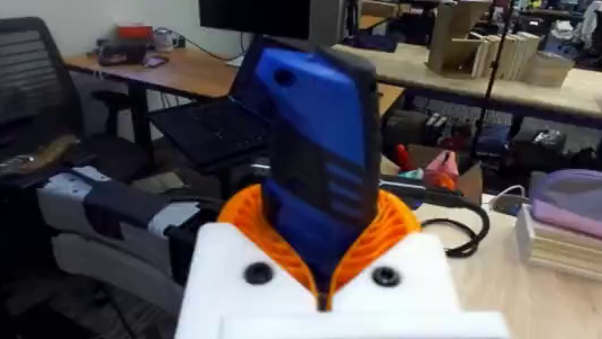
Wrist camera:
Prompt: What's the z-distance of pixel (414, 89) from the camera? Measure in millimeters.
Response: 1887 millimeters

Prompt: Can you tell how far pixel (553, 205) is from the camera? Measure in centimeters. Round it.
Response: 68 centimeters

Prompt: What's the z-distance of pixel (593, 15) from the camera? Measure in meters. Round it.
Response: 4.45 meters

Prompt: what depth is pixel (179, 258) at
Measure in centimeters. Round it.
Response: 38 centimeters

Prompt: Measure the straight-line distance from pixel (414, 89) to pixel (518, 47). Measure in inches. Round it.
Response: 23 inches

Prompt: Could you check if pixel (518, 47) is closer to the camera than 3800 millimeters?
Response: yes

